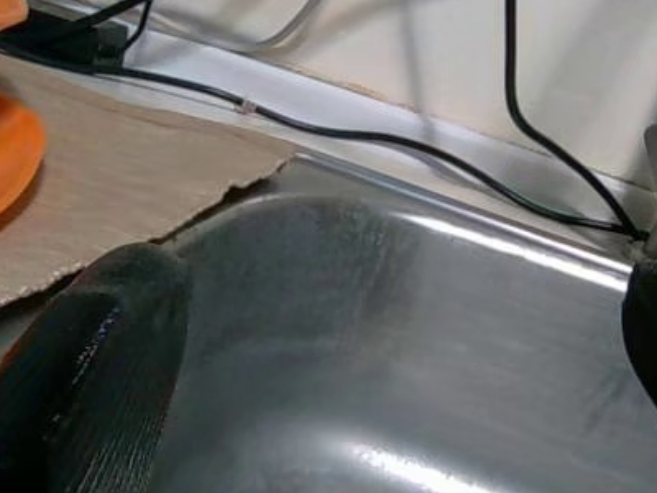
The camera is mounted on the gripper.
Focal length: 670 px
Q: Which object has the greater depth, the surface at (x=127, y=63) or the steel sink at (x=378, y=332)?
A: The surface at (x=127, y=63).
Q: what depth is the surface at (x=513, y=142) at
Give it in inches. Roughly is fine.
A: Roughly 18 in.
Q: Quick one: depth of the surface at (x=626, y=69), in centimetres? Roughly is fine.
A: Roughly 43 cm.
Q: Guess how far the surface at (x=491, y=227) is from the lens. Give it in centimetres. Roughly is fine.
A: Roughly 39 cm.
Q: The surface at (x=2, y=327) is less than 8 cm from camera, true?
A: No.
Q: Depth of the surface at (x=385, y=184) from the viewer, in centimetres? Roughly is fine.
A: Roughly 40 cm.
